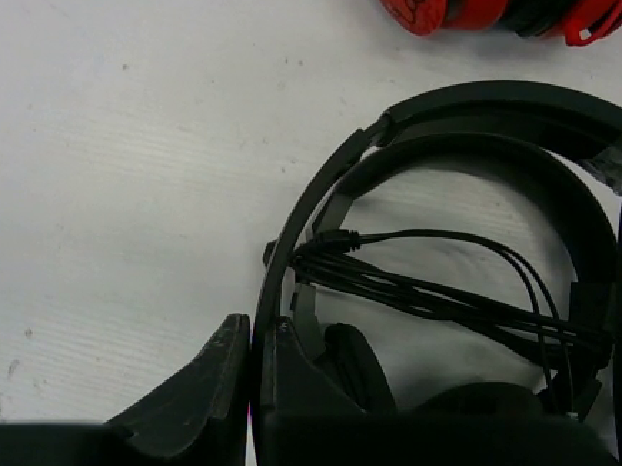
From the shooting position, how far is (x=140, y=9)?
0.302 m

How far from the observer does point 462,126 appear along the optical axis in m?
0.145

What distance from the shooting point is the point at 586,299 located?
0.293m

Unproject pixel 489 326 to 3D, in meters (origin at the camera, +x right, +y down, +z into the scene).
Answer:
(0.092, 0.049, 0.291)

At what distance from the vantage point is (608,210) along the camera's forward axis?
315 millimetres

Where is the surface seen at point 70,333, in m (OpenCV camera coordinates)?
(-0.131, 0.055, 0.294)

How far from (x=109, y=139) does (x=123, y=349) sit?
0.114 m

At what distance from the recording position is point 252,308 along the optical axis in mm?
301

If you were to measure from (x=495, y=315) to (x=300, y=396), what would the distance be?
20.6 cm

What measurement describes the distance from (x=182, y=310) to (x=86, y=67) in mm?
141

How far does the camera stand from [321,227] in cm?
26.7

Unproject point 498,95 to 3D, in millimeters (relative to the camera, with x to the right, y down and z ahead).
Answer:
(44, -32, 136)

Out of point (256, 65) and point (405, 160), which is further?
point (256, 65)

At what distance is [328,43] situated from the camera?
12.13 inches

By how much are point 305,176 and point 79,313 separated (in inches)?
5.66

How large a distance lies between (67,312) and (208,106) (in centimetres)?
13.5

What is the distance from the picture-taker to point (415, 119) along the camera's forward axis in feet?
0.449

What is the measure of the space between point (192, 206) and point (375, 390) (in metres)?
0.138

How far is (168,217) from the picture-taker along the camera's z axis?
0.300 metres
